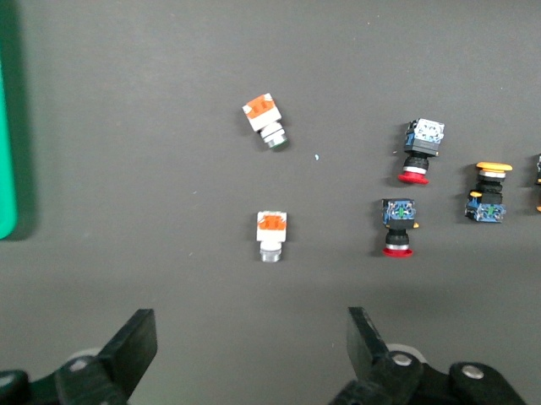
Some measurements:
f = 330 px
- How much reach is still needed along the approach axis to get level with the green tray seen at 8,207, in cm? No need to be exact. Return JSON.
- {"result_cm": 25}
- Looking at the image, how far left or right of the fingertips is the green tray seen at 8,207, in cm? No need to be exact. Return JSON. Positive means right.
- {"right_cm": -33}
